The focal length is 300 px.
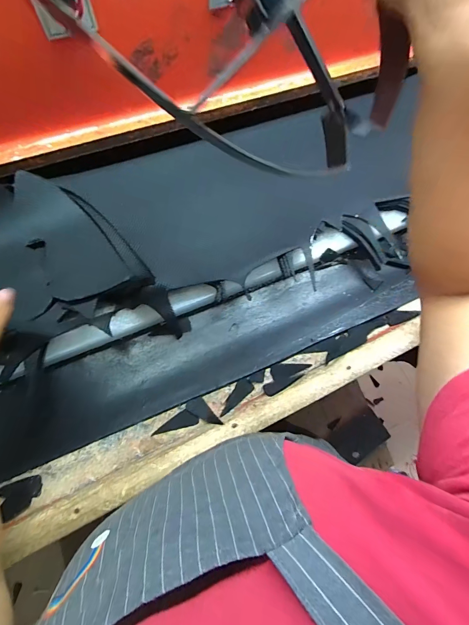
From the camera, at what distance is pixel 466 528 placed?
0.142 m

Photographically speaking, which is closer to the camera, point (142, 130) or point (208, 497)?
point (208, 497)

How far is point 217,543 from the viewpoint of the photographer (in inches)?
7.60

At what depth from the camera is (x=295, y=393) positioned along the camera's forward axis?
0.468 metres

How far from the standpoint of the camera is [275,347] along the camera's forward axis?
0.517 metres

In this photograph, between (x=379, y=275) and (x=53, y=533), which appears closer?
(x=53, y=533)

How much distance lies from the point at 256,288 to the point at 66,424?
37.9 cm

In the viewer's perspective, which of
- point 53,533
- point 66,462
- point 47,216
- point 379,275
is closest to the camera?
point 53,533

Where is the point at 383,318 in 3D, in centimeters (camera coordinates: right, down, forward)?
(26.8, 1.2, 54.8)

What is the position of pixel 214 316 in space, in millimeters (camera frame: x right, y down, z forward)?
(-36, 7, 547)

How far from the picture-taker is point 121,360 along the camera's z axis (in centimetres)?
50.2

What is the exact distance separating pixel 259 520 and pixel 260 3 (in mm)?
328

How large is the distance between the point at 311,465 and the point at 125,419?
326 mm

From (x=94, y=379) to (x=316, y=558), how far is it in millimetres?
411

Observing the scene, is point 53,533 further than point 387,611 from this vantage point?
Yes

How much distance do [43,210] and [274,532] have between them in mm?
543

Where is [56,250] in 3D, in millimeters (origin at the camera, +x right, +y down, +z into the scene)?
(-285, -99, 488)

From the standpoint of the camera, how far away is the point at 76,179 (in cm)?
51.3

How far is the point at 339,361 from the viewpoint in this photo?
19.61 inches

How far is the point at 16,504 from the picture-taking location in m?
0.405

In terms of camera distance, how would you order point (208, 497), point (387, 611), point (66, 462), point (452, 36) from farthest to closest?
point (66, 462) > point (208, 497) > point (452, 36) > point (387, 611)

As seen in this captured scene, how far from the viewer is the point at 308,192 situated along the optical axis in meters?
0.544

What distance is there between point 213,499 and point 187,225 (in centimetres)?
42.5
